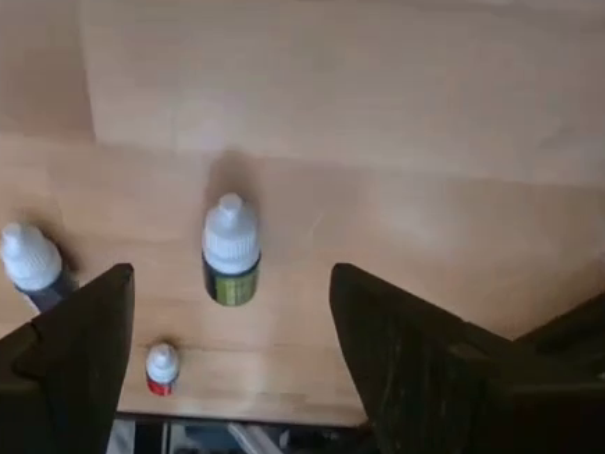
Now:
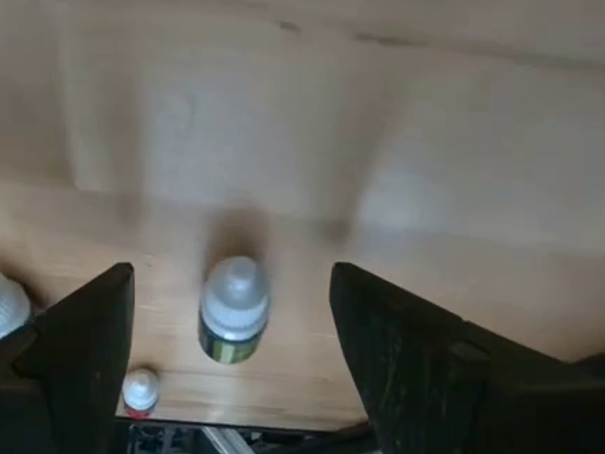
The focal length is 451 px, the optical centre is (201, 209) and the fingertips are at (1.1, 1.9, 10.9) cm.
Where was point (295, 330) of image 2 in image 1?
[301, 290]
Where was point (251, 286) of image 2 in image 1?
[239, 214]
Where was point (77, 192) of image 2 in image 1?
[97, 147]
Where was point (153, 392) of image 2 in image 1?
[173, 363]
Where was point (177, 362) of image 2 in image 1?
[193, 334]
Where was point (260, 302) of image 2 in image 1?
[252, 233]
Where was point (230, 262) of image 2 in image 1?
[223, 199]
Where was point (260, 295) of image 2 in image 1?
[252, 226]
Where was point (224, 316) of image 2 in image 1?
[222, 249]
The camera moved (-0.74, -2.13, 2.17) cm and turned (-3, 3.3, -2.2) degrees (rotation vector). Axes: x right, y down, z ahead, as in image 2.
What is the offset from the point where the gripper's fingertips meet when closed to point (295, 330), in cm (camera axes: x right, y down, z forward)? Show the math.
In image 1: (301, 290)
Lens distortion: small
With the camera's turn undone = (301, 290) rotated by (3, -3.3, 2.2) degrees = (271, 268)
Shift in y = 268 - 330 = -62 px
Pixels from centre = 268 - 209 = 59 px
Depth = (focal length × move down - pixels from centre × move ahead) / shift = (451 × (-2.13) - 59 × 2.17) / (-62) = (-960.63 - 128.03) / (-62) = -1088.66 / (-62) = 17.6 cm
Right of the camera = (x - centre x) × depth / focal length = (295 - 201) × 17.6 / 451 = 3.7 cm
Down from the camera = (y - centre y) × depth / focal length = (330 - 209) × 17.6 / 451 = 4.7 cm
From the fingertips = (right, down, depth) - fingertips = (3.7, 4.7, 17.6) - (1.1, 1.9, 10.9) = (2.6, 2.8, 6.7) cm
Between the fingers? no
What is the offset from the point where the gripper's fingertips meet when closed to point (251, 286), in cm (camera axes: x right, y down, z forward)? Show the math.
In image 1: (239, 214)
Lens distortion: small
With the camera's turn undone = (239, 214) rotated by (3, -3.3, 2.2) degrees = (213, 191)
Shift in y = 191 - 286 = -95 px
Pixels from centre = 191 - 209 = -18 px
Depth = (focal length × move down - pixels from centre × move ahead) / shift = (451 × (-2.13) - (-18) × 2.17) / (-95) = (-960.63 - (-39.06)) / (-95) = -921.57 / (-95) = 9.7 cm
Right of the camera = (x - centre x) × depth / focal length = (251 - 201) × 9.7 / 451 = 1.1 cm
Down from the camera = (y - centre y) × depth / focal length = (286 - 209) × 9.7 / 451 = 1.7 cm
From the fingertips = (right, down, depth) - fingertips = (1.1, 1.7, 9.7) - (1.1, 1.9, 10.9) = (0.0, -0.2, -1.2) cm
Between the fingers? yes
